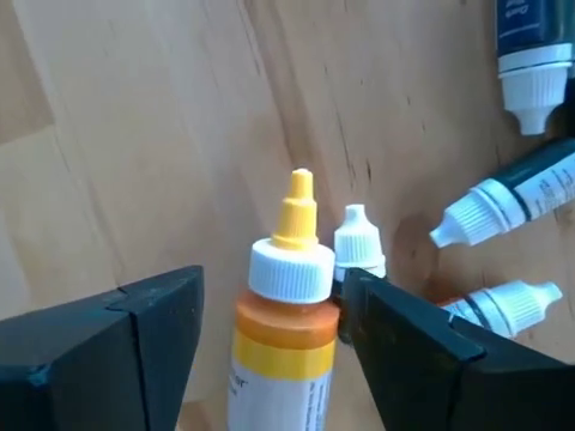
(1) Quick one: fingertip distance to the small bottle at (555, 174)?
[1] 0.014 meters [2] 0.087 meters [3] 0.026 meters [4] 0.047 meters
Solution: [2] 0.087 meters
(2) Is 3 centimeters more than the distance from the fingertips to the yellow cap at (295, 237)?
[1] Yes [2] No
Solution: [1] Yes
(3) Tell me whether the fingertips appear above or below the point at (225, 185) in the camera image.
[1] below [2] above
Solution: [1] below
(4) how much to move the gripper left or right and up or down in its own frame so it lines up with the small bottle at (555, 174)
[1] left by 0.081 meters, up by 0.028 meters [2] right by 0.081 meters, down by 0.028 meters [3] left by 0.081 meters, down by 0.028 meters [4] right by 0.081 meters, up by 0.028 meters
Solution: [4] right by 0.081 meters, up by 0.028 meters
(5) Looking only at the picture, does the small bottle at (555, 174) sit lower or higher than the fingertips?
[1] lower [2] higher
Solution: [2] higher
